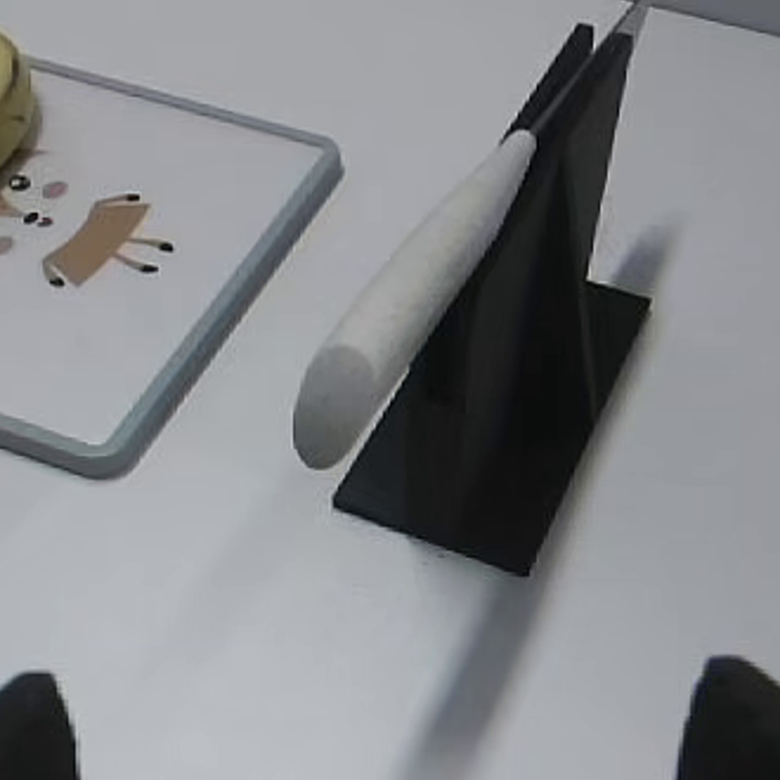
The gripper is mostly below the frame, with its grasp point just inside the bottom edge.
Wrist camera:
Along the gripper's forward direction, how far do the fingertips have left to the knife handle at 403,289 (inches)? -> Along where the gripper points, the separation between its tips and the knife handle at 403,289 is 7.5 inches.
